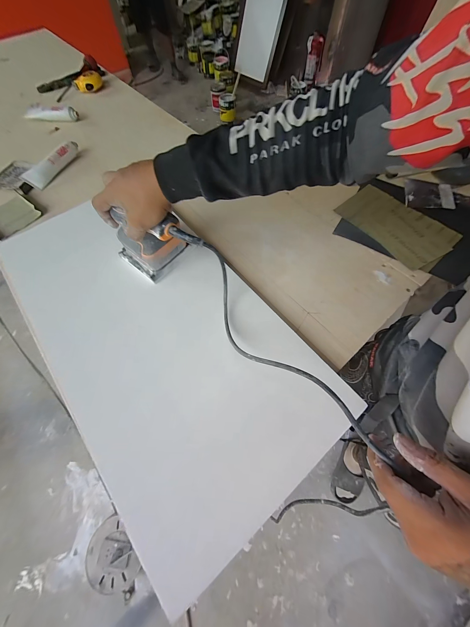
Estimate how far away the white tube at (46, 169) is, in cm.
56.9
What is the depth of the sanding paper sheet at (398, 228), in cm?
47.9
